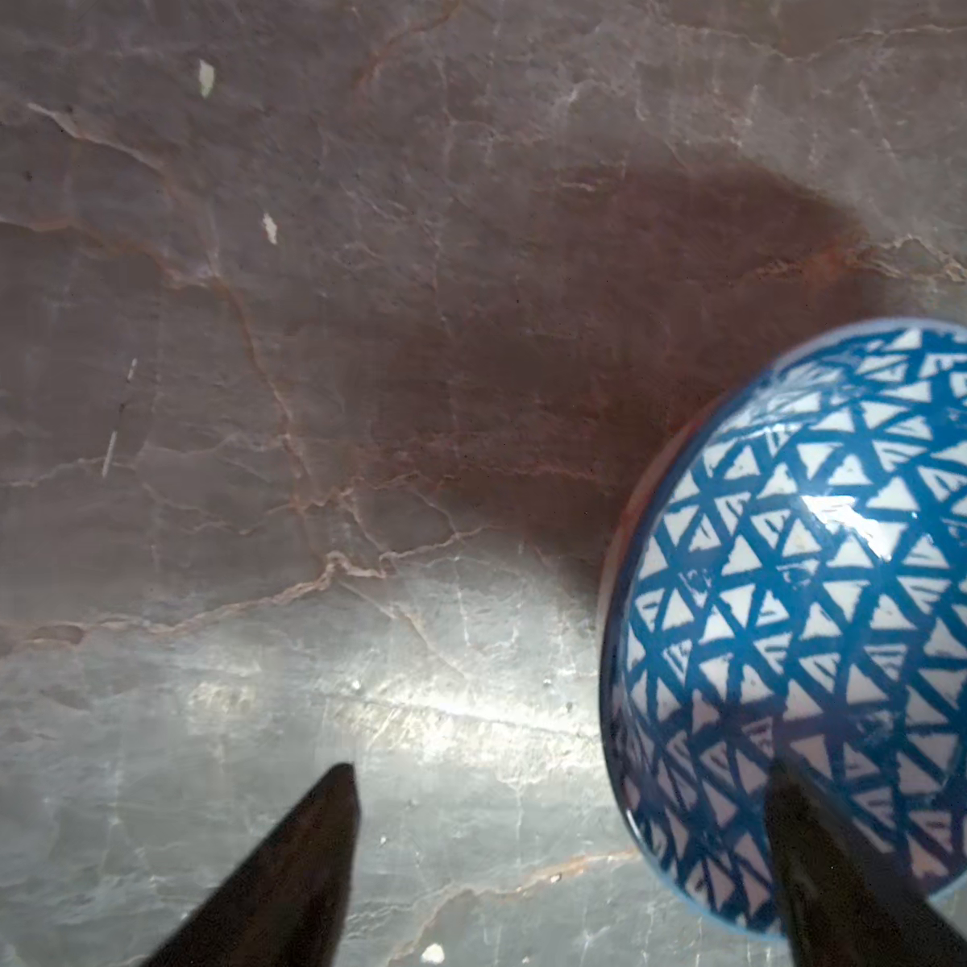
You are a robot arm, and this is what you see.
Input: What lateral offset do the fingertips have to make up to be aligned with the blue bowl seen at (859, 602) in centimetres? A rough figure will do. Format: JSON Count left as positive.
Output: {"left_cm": -9}
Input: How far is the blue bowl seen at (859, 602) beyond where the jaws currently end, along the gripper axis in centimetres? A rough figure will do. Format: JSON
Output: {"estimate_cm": 6}
